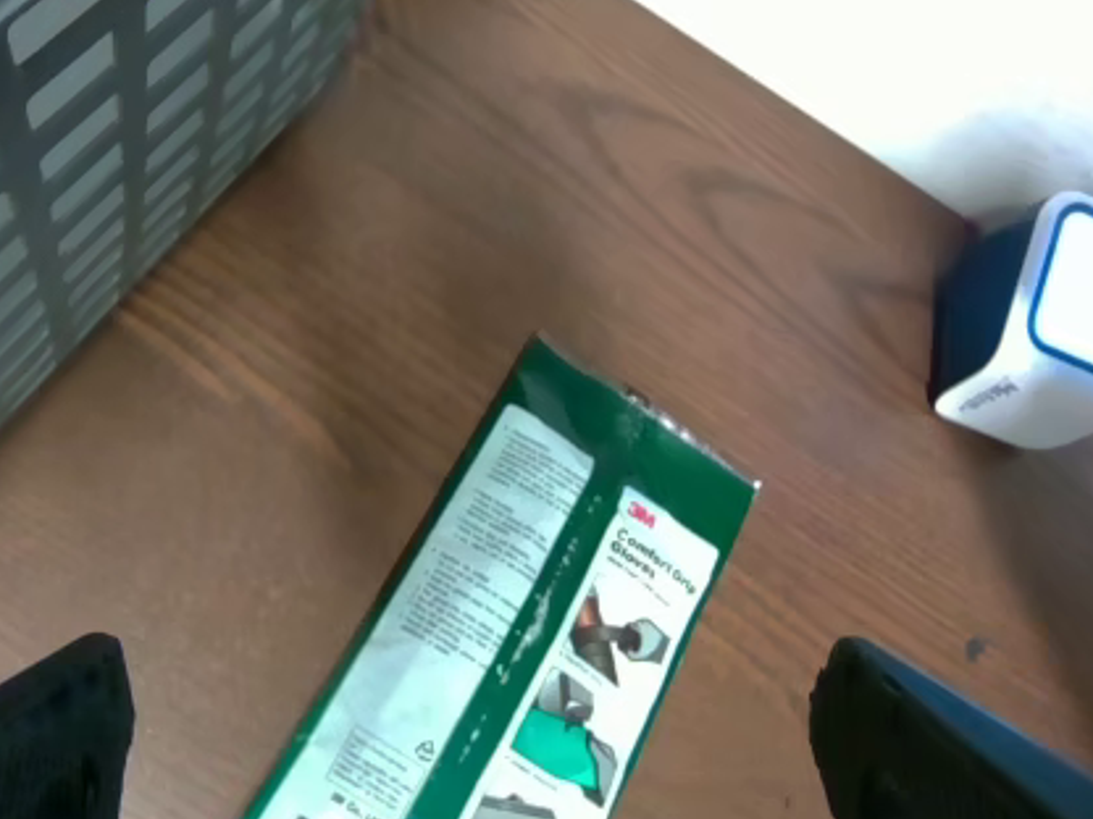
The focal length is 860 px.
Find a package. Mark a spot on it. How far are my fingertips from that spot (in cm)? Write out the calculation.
Where the fingertips would meet: at (457, 683), depth ≈ 9.5 cm
Package: at (468, 738), depth ≈ 35.4 cm
Forward = object depth - fingertip depth = 35.4 - 9.5 = 25.9 cm
Right of the fingertips ≈ 0.2 cm
Down from the fingertips ≈ 11.5 cm
Distance = √(forward² + right² + down²) = √(25.9² + 0.2² + 11.5²) = 28.3 cm
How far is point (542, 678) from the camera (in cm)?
37.2
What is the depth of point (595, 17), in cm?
52.4
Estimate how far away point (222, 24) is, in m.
0.23
